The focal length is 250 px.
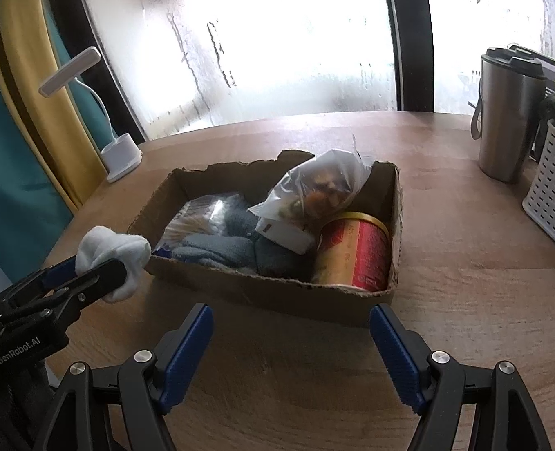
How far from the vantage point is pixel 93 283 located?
120mm

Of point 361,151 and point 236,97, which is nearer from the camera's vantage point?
point 361,151

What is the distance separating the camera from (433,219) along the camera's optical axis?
22.8cm

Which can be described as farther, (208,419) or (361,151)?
(361,151)

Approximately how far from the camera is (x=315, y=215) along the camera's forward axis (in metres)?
0.18

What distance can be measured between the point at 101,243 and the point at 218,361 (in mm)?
137

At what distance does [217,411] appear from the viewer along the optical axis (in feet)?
0.52

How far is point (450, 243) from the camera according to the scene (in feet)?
0.66

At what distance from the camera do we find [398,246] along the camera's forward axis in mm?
143

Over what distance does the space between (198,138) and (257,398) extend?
0.54 metres

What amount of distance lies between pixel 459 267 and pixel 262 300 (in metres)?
0.18

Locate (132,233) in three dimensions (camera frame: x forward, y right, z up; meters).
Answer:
(0.246, -0.161, -0.007)

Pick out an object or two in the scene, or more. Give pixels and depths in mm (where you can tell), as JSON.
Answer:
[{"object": "steel tumbler", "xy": [507, 117]}, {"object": "clear snack bag", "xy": [320, 187]}, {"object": "red can", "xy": [356, 252], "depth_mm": 160}, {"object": "sock", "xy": [111, 252], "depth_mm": 141}, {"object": "box", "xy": [279, 293], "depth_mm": 166}]

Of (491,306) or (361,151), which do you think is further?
(361,151)

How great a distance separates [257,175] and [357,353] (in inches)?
7.58

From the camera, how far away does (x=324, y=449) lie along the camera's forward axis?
122mm

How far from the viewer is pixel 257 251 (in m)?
0.21

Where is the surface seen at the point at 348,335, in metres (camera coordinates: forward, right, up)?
(0.179, 0.055, -0.086)
